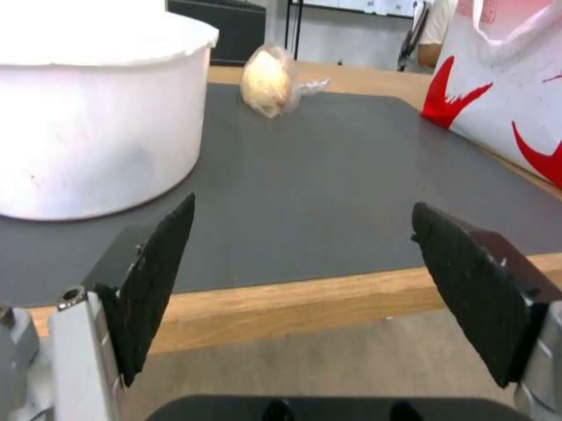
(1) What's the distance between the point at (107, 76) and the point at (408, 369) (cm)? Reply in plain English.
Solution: Close to 117.0 cm.
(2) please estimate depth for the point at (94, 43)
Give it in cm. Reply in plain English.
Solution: About 30.8 cm from the camera.
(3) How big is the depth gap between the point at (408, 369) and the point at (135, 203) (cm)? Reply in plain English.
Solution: Around 82.9 cm, I think.
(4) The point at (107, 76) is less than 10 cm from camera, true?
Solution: no
